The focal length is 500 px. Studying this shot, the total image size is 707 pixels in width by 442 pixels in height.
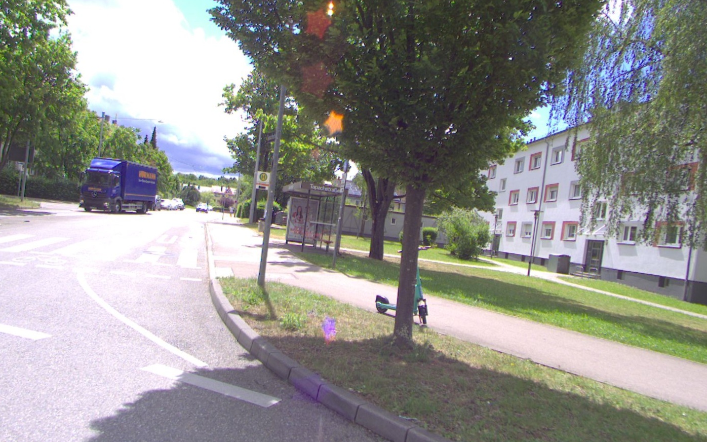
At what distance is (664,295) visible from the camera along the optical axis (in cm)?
2590

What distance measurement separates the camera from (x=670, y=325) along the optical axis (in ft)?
46.5

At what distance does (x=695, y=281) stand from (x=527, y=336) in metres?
21.1

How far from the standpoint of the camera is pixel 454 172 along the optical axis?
6085mm

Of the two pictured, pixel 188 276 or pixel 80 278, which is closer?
pixel 80 278

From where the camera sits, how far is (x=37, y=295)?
6.87 metres

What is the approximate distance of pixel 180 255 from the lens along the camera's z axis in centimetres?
1433

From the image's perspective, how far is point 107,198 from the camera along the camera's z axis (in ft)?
115

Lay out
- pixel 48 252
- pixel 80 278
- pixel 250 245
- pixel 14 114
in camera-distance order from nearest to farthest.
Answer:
pixel 80 278 → pixel 48 252 → pixel 250 245 → pixel 14 114

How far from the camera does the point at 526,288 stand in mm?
19683

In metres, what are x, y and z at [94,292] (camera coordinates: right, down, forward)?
(-4.17, 1.11, 7.71)

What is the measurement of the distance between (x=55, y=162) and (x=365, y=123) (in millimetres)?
50960

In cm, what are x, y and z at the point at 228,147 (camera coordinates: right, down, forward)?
(-1132, -640, 4441)

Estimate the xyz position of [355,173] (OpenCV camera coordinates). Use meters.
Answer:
(0.13, -4.14, 45.75)

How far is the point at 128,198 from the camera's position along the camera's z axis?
125ft

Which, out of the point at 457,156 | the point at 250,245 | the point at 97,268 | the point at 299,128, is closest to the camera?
the point at 457,156

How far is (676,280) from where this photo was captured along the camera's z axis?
25934mm

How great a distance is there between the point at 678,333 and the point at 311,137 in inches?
602

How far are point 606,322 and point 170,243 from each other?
13.9 m

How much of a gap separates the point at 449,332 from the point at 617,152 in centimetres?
946

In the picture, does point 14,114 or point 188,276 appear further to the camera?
point 14,114

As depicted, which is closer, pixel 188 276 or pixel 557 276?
pixel 188 276

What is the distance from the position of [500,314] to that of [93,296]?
290 inches
